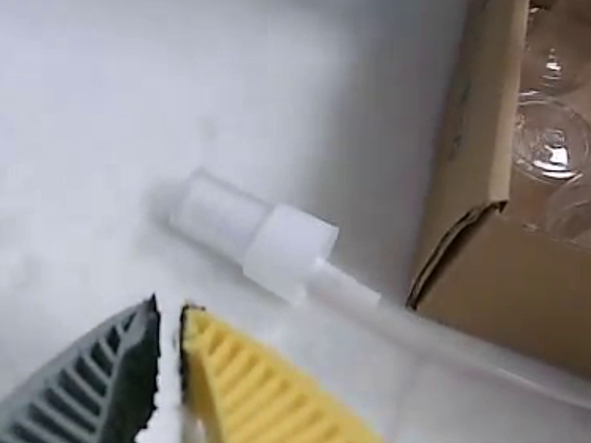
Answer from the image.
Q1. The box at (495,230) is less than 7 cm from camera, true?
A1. No.

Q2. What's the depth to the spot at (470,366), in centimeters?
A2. Approx. 19.7 cm.

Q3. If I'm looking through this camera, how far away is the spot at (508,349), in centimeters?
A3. Approx. 20.3 cm.

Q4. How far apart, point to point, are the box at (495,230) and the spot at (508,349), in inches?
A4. Approx. 1.9 in.

